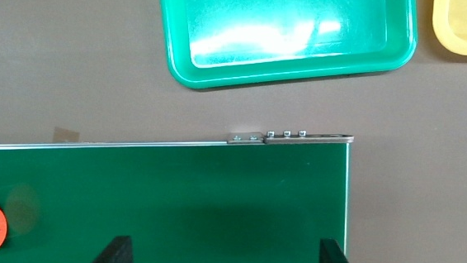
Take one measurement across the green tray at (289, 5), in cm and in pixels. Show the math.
Real size ≈ 25.2 cm
Opposite edges: (162, 10), (415, 1)
Size in pixels = √((415 - 162)² + (10 - 1)²) = 253 px
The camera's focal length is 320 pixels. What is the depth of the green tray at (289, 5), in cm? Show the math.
Distance = focal length × real size / size in pixels = 320 × 25.2 / 253 = 31.9 cm
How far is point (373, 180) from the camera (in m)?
0.358
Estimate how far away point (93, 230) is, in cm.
29.8
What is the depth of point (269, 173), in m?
0.290
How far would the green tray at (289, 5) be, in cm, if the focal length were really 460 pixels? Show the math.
Distance = focal length × real size / size in pixels = 460 × 25.2 / 253 = 45.8 cm
